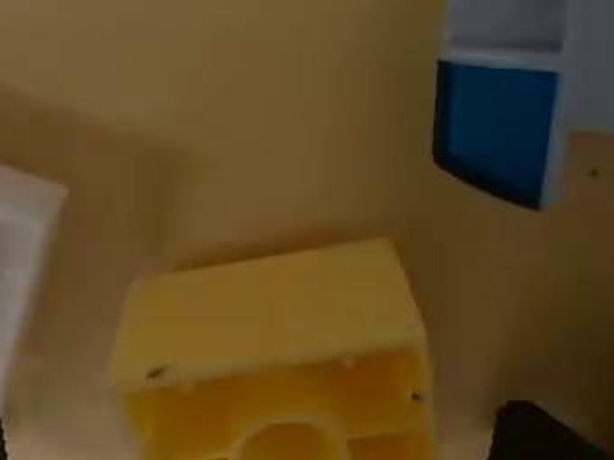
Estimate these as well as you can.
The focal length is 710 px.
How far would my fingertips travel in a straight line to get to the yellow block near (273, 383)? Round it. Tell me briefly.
The yellow block near (273, 383) sits 1 in from the gripper's fingertips.
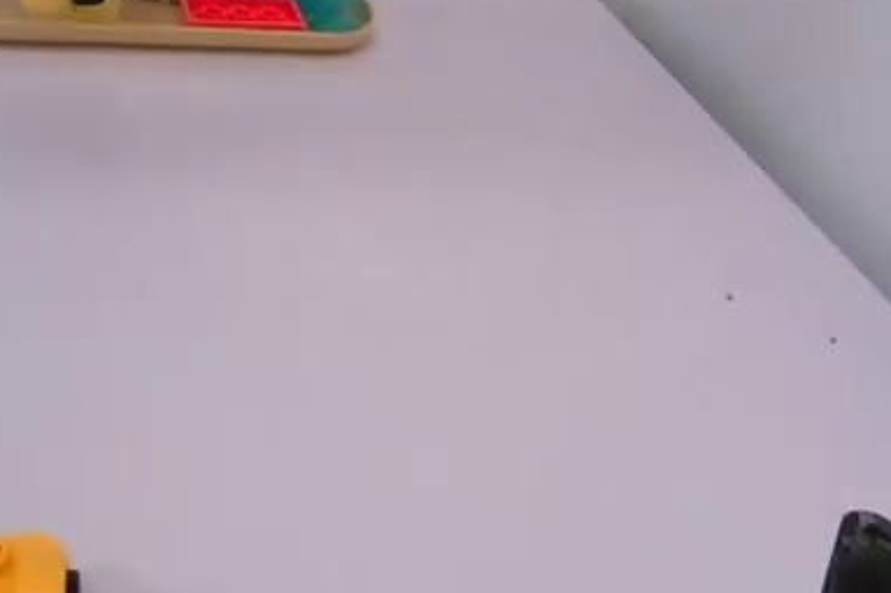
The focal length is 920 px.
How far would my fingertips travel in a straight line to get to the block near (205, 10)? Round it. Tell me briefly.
The block near (205, 10) sits 17 in from the gripper's fingertips.
